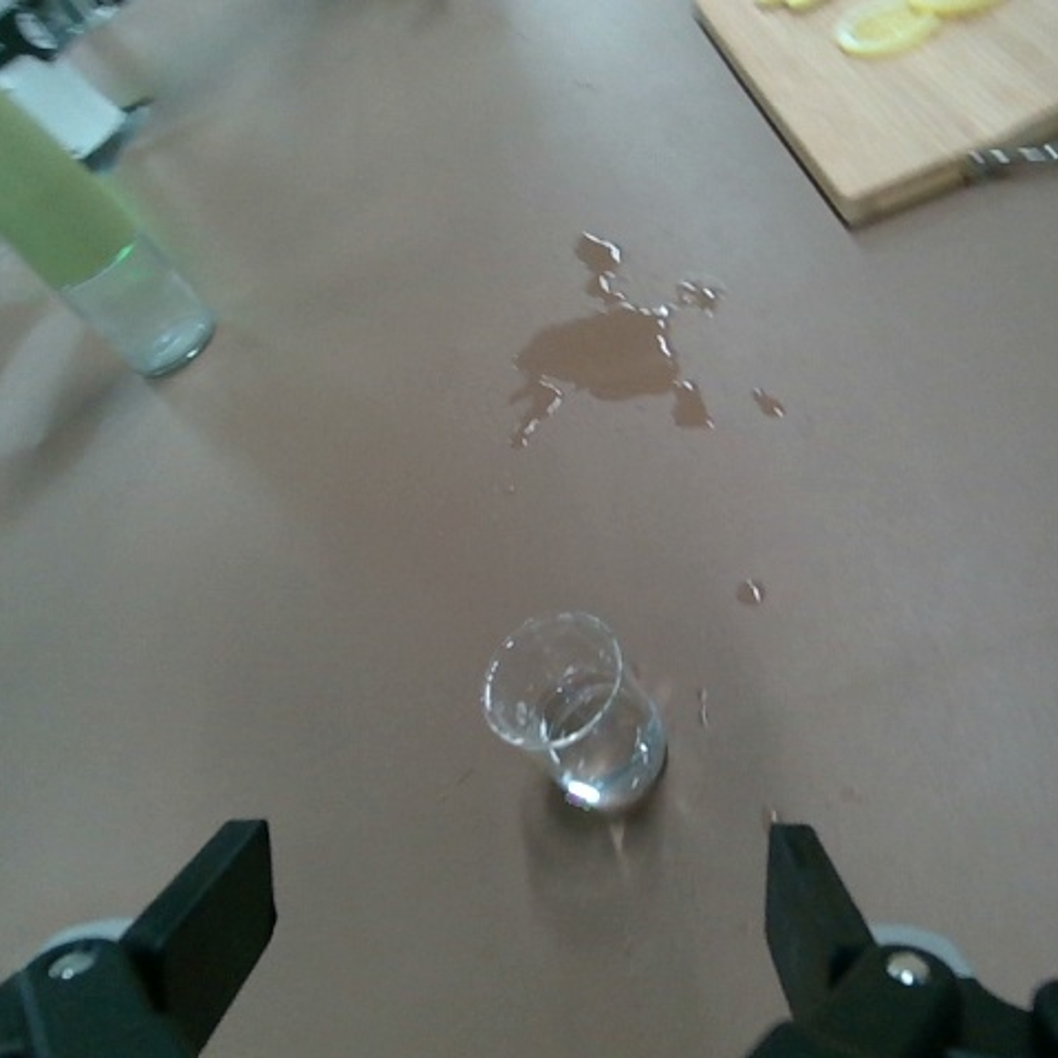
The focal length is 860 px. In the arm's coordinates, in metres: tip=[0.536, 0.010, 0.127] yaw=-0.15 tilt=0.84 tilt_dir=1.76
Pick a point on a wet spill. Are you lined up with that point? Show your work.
Wet spill: pixel (622, 355)
Where the gripper would land if it went straight down: (699, 970)
Gap right in the image ~ -0.011 m
Gap up in the image ~ 0.293 m
Image right, in the arm's axes = (cos(yaw), sin(yaw)) = (cos(-0.15), sin(-0.15)) = (0.989, -0.149)
Image up, in the arm's axes = (-sin(yaw), cos(yaw)) = (0.149, 0.989)
Move = gap right * image right + gap up * image up = -0.011 * (0.989, -0.149) + 0.293 * (0.149, 0.989) = (0.033, 0.291) m
New position = tip + move = (0.536, 0.010) + (0.033, 0.291) = (0.569, 0.301) m
Length of the move = sqrt(0.033**2 + 0.291**2) = 0.293 m
Lined up (within 0.02 m)? 0.293 >= 0.02, so no
